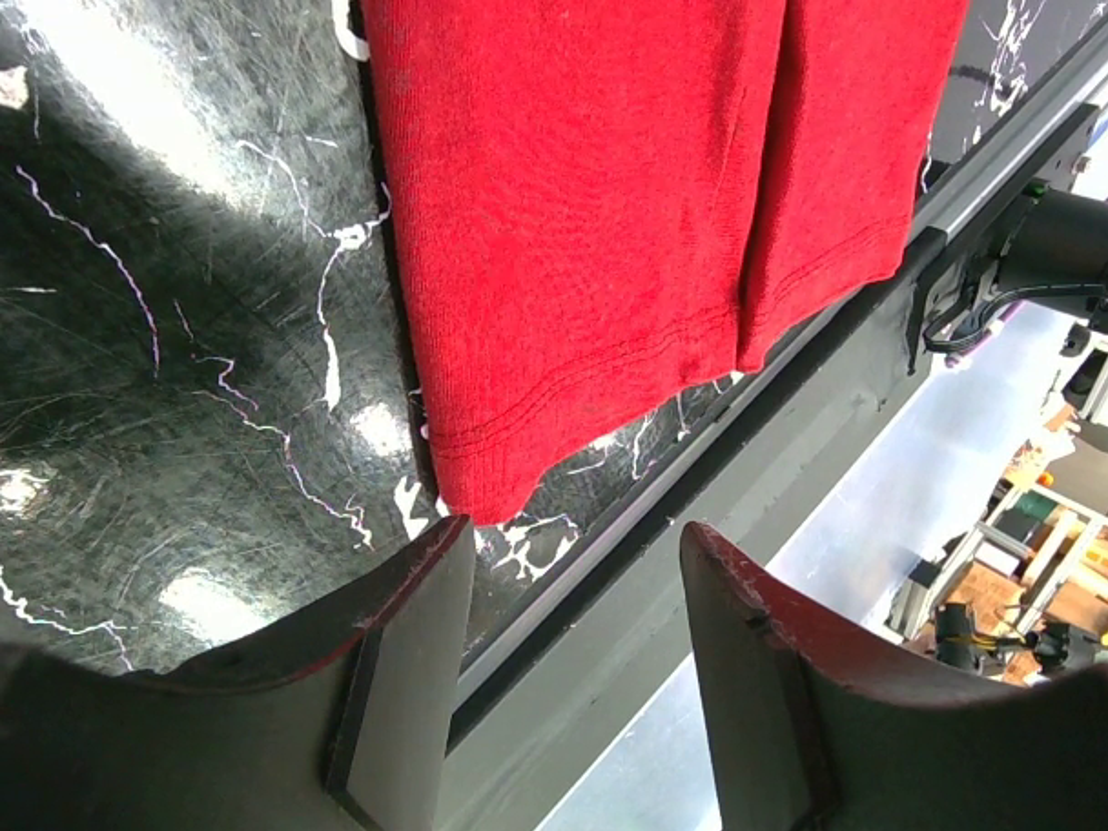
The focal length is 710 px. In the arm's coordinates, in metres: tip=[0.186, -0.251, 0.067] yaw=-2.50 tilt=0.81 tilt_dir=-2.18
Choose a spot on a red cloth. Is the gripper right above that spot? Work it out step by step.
Red cloth: at (625, 208)
Spot straight below the gripper: (436, 434)
Error right in the image ≈ 0.066 m
Error up in the image ≈ 0.043 m
Image right, in the arm's axes = (cos(yaw), sin(yaw)) = (cos(-2.50), sin(-2.50)) = (-0.801, -0.598)
Image up, in the arm's axes = (-sin(yaw), cos(yaw)) = (0.598, -0.801)
Move = error right × image right + error up × image up = 0.066 × (-0.801, -0.598) + 0.043 × (0.598, -0.801) = (-0.027, -0.074) m
Goal = tip + move = (0.186, -0.251) + (-0.027, -0.074) = (0.159, -0.325) m
Distance to move = √((-0.027)² + (-0.074)²) = 0.079 m
Lined up (within 0.02 m)? 0.079 ≥ 0.02, so no
